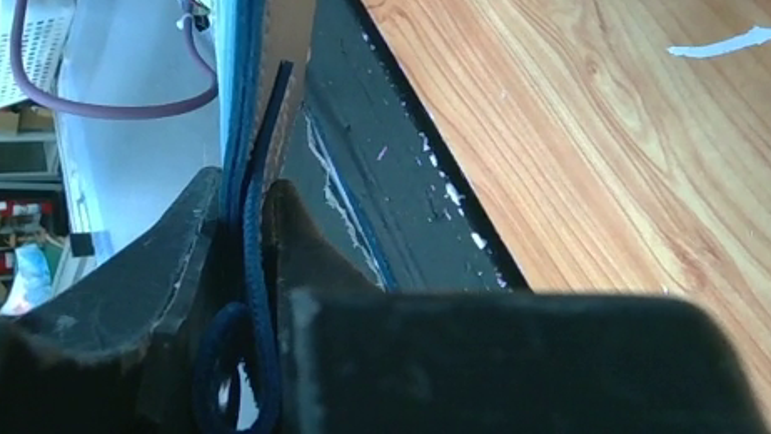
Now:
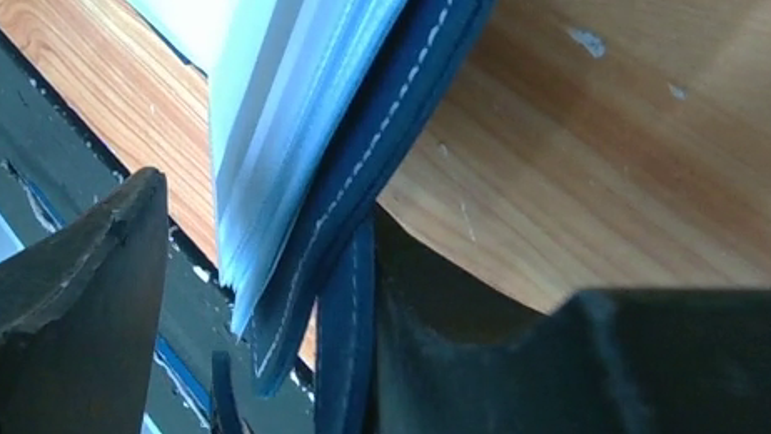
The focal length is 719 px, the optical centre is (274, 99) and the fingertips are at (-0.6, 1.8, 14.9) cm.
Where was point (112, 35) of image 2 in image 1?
[490, 25]
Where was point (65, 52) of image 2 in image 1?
[423, 23]
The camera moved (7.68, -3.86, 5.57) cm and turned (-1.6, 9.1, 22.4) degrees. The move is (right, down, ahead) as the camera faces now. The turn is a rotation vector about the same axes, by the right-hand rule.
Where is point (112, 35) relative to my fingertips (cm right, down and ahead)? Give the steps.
In image 1: (490, 25)
Lens distortion: small
With the camera's turn undone = (490, 25) rotated by (1.6, -9.1, -22.4) degrees = (327, -46)
Shift in x = 327 − 112 = 215 px
Pixels from centre = 327 − 274 = 53 px
Depth = (focal length × move right − pixels from centre × move ahead) / shift = (719 × 7.68 − 53 × 5.57) / 215 = (5521.92 − 295.21) / 215 = 5226.71 / 215 = 24.3 cm
Right of the camera = (x − centre x) × depth / focal length = (112 − 274) × 24.3 / 719 = -5.5 cm
Down from the camera = (y − centre y) × depth / focal length = (35 − 99) × 24.3 / 719 = -2.2 cm
Offset = (right, down, depth) − fingertips = (-5.5, -2.2, 24.3) − (-0.6, 1.8, 14.9) = (-4.9, -4.0, 9.4) cm
Between the fingers? no
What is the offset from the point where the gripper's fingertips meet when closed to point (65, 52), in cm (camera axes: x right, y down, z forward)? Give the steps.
In image 1: (423, 23)
Lens distortion: small
With the camera's turn undone = (423, 23) rotated by (1.6, -9.1, -22.4) degrees = (267, -24)
Shift in x = 267 − 65 = 202 px
Pixels from centre = 267 − 274 = -7 px
Depth = (focal length × move right − pixels from centre × move ahead) / shift = (719 × 7.68 − (-7) × 5.57) / 202 = (5521.92 − (-38.99)) / 202 = 5560.91 / 202 = 27.5 cm
Right of the camera = (x − centre x) × depth / focal length = (65 − 274) × 27.5 / 719 = -8.0 cm
Down from the camera = (y − centre y) × depth / focal length = (52 − 99) × 27.5 / 719 = -1.8 cm
Offset = (right, down, depth) − fingertips = (-8.0, -1.8, 27.5) − (-0.6, 1.8, 14.9) = (-7.4, -3.6, 12.6) cm
Between the fingers? no
